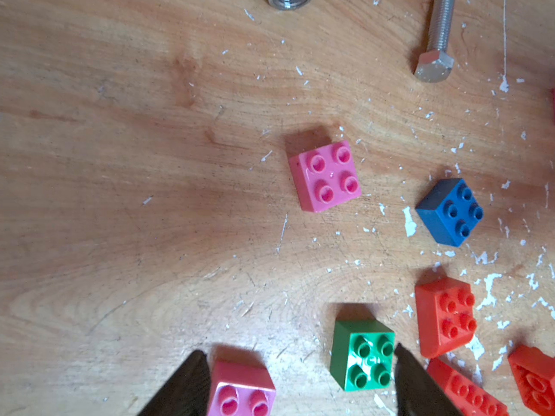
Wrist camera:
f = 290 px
Question: Where is the bolt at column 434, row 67 left-right relative to the gripper fingers, and how far? [cm]
Answer: right by 9.0

Question: What two moves in the plane perpendicular to the gripper's axis would put the TCP in line with the pink brick at column 325, row 174? [cm]
Answer: right by 1.6, up by 2.8

Question: Distance of the blue brick at column 451, row 212 from the gripper fingertips? [cm] Digits only.
Answer: 14.8

Question: Please report the left/right offset of the green brick at column 362, row 339 from the gripper. [cm]
Answer: right by 3.8

Question: As viewed from the wrist camera, by how much is the bolt above or below the gripper's line? [cm]
Answer: up by 7.5

Question: remaining TCP advance to the bolt? [cm] Digits only.
Answer: 14.4

